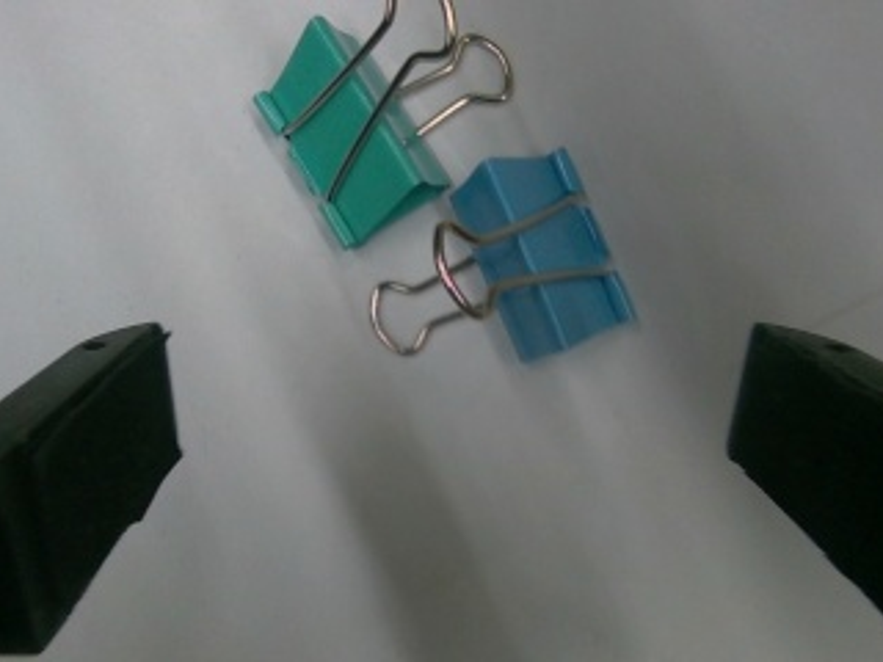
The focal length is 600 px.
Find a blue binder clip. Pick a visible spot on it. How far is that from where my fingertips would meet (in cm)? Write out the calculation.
Where the fingertips would meet: at (449, 365), depth ~ 11.2 cm
Blue binder clip: at (525, 227), depth ~ 12.4 cm
Ahead = object depth - fingertip depth = 12.4 - 11.2 = 1.2 cm
Right of the fingertips ~ 1.7 cm
Down from the fingertips ~ -2.8 cm
Total distance = sqrt(ahead**2 + right**2 + down**2) = sqrt(1.2**2 + 1.7**2 + (-2.8)**2) = 3.5 cm
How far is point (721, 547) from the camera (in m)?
0.138
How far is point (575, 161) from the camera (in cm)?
14.1
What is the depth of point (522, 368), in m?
0.140
